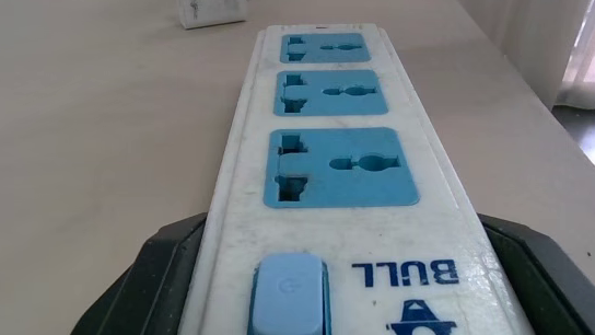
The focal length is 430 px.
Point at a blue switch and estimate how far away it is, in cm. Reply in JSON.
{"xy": [288, 312], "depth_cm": 6.6}
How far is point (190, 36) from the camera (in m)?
0.277
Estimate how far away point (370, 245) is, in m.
0.080
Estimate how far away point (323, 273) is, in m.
0.072
